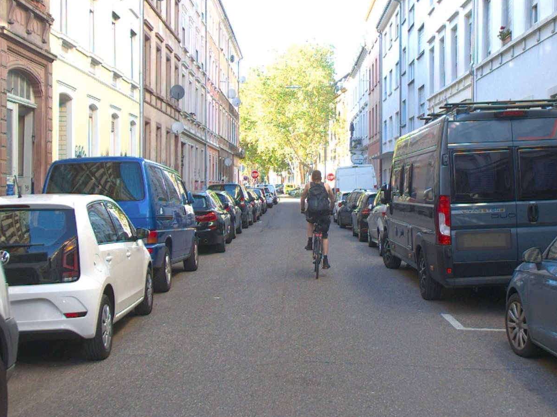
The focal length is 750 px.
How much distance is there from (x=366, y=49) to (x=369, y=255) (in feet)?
145

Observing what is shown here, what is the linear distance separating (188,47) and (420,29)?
13.8m

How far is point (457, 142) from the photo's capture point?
929 cm

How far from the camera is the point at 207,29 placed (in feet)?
165

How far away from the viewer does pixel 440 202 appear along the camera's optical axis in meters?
9.37

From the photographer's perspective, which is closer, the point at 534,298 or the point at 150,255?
the point at 534,298

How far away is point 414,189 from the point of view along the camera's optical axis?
37.4 feet

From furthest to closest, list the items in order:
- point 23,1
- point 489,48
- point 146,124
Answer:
point 146,124, point 489,48, point 23,1

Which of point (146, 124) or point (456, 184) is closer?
point (456, 184)

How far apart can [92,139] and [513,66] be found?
12.6 meters

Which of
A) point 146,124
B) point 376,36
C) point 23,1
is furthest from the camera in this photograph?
point 376,36

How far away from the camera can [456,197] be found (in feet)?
30.7

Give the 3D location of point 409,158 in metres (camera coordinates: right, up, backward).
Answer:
(2.07, 0.77, -11.76)

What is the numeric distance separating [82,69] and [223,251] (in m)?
7.05

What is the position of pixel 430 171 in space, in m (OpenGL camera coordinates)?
(2.07, 0.48, -10.12)

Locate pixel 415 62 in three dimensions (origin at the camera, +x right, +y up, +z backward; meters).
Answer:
(6.66, 6.78, -35.92)

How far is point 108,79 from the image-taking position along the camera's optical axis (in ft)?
79.1

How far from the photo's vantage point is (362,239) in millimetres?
22326

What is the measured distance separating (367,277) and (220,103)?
48685 millimetres

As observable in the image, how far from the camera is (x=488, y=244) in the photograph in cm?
931

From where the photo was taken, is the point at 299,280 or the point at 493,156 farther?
the point at 299,280

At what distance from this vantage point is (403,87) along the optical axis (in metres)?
40.0

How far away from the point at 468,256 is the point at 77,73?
1450 centimetres
